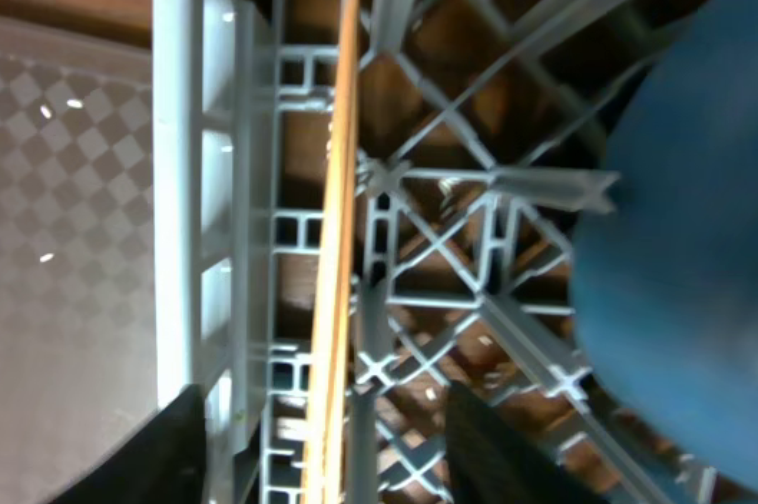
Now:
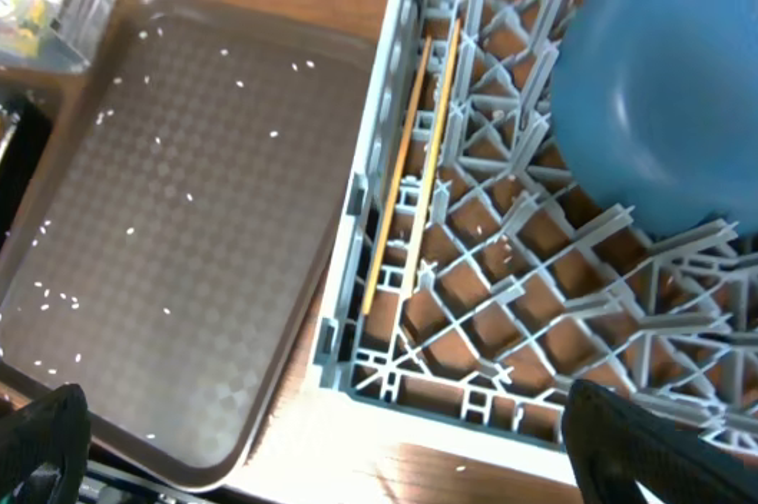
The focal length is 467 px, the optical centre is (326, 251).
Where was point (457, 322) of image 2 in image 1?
out of view
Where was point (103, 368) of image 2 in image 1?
out of view
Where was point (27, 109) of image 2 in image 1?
out of view
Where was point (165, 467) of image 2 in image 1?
out of view
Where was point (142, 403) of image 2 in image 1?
out of view
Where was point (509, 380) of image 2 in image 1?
out of view
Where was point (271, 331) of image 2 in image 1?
out of view
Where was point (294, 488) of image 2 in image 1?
out of view
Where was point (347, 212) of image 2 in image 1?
out of view
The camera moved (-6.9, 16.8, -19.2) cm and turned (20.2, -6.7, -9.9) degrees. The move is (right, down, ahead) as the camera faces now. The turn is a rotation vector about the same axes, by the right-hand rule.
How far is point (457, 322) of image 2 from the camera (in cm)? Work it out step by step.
Same point in image 1: out of view, so can't triangulate
Estimated depth ≈ 35.0 cm
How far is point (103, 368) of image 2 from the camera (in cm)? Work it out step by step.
Same point in image 1: out of view, so can't triangulate
Estimated depth ≈ 41.2 cm
